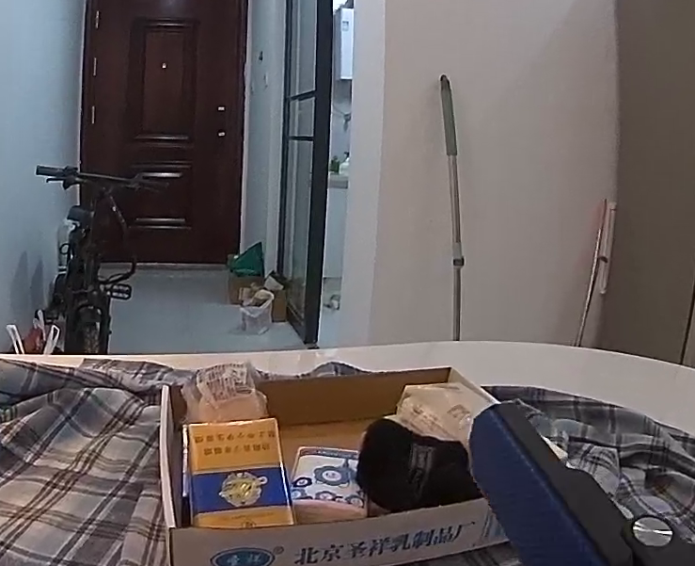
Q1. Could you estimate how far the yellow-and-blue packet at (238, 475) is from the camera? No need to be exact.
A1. The depth is 30 cm.

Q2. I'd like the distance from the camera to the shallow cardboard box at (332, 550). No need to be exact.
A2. Somewhere near 28 cm.

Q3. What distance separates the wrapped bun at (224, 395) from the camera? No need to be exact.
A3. Its depth is about 34 cm.

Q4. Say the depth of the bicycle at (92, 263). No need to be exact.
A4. Approximately 242 cm.

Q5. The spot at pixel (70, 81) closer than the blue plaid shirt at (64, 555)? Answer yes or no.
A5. no

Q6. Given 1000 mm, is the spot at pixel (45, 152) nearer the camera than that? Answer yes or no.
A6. no

